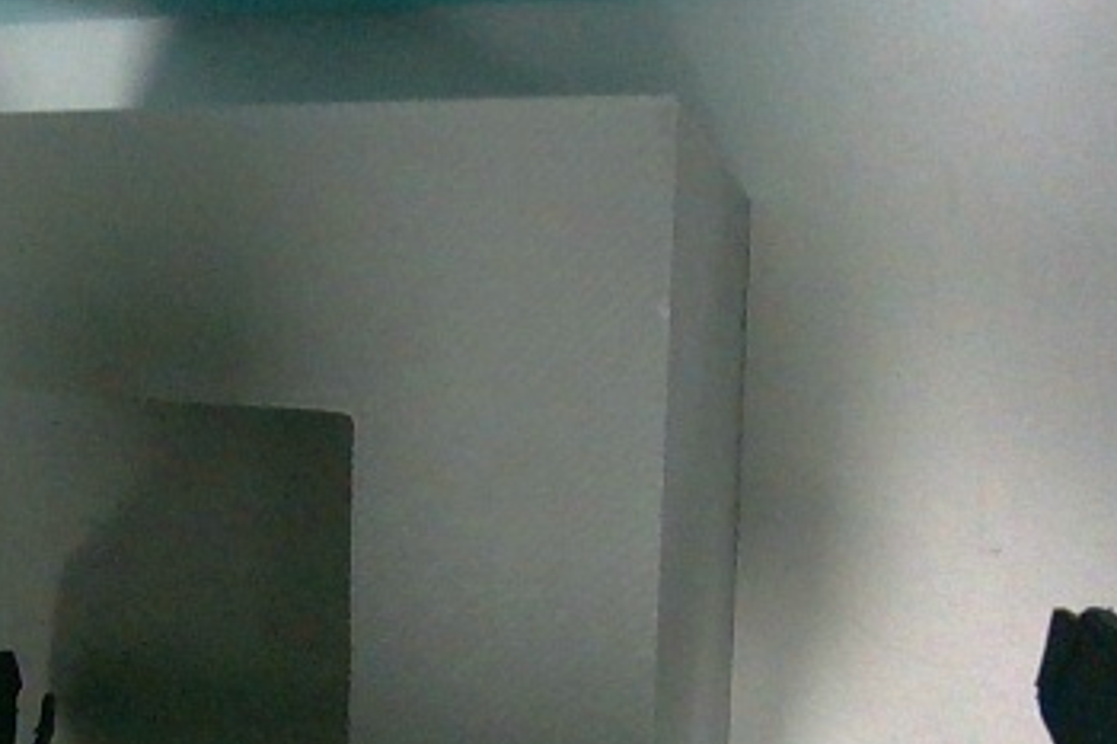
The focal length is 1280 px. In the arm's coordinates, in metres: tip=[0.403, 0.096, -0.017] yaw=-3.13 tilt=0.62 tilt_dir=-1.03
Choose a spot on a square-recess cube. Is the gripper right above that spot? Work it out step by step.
Square-recess cube: at (473, 362)
Spot straight below the gripper: (478, 658)
Gap right in the image ≈ 0.003 m
Gap up in the image ≈ 0.023 m
Image right, in the arm's axes = (cos(yaw), sin(yaw)) = (cos(-3.13), sin(-3.13)) = (-1.000, -0.012)
Image up, in the arm's axes = (-sin(yaw), cos(yaw)) = (0.012, -1.000)
Move = gap right · image right + gap up · image up = 0.003 · (-1.000, -0.012) + 0.023 · (0.012, -1.000) = (-0.003, -0.023) m
Target = tip + move = (0.403, 0.096) + (-0.003, -0.023) = (0.400, 0.073) m
Distance to move = √((-0.003)² + (-0.023)²) = 0.023 m
Lined up (within 0.02 m)? 0.023 ≥ 0.02, so no
